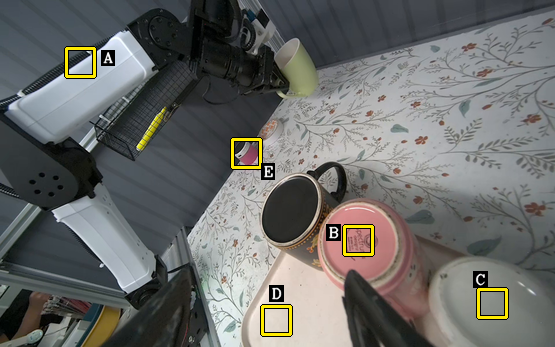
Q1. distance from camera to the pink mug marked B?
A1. 7.2 inches

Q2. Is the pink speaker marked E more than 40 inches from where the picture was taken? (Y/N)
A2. N

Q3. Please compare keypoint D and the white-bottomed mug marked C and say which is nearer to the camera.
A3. The white-bottomed mug marked C

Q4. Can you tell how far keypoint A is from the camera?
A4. 10.0 inches

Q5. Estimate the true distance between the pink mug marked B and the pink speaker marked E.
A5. 18.5 inches

